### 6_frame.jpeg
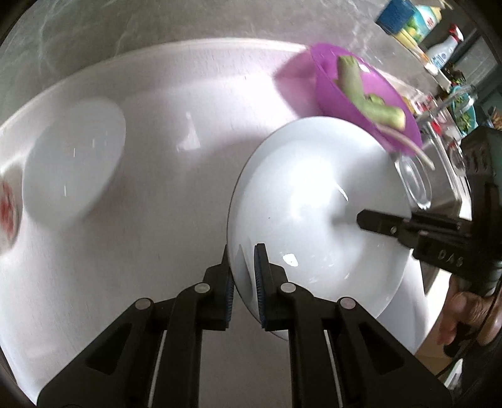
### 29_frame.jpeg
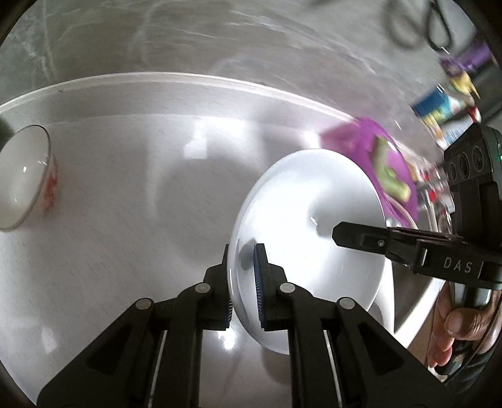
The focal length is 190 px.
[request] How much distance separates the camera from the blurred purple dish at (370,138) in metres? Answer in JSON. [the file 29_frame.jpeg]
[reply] {"value_m": 0.293}
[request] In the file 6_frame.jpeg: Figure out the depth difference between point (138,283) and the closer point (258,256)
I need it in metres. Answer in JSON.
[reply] {"value_m": 0.037}
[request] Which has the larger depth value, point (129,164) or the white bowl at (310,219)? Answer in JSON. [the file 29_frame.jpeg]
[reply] {"value": "point (129,164)"}
